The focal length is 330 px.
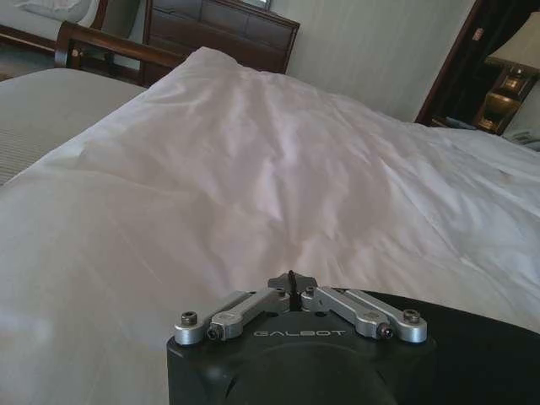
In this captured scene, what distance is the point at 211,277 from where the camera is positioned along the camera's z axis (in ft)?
0.797

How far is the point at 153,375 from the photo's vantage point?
15.8 centimetres

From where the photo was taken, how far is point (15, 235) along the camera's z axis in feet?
0.601

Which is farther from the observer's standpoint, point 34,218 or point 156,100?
point 156,100

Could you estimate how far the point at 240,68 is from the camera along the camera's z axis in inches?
47.29

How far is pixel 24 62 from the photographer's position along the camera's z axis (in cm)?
255.7

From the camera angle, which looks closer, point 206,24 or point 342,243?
point 342,243

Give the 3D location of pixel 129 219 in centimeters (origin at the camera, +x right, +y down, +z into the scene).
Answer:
(-10.3, 0.9, 24.1)

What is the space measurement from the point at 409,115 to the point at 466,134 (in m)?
2.329

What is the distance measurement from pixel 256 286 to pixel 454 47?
370.1cm

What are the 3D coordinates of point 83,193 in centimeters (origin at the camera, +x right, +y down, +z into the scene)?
(-13.8, -1.0, 24.4)

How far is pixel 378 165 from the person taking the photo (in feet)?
2.077

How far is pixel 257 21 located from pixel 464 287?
2708 mm

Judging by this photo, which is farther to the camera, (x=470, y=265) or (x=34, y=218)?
(x=470, y=265)

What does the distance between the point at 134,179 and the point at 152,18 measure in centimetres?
270.1

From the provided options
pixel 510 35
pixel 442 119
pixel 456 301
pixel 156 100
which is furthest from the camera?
pixel 510 35

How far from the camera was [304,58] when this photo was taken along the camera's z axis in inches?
124.61

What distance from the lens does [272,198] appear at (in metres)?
0.390

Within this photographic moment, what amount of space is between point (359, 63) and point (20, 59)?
9.506 ft

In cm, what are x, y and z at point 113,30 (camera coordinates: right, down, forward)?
(-119.3, -133.4, 249.6)

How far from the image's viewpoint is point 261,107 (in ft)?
2.467

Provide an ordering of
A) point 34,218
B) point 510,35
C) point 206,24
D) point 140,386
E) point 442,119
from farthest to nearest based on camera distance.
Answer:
point 510,35 > point 206,24 > point 442,119 > point 34,218 > point 140,386

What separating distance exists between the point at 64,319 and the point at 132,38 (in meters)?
3.337
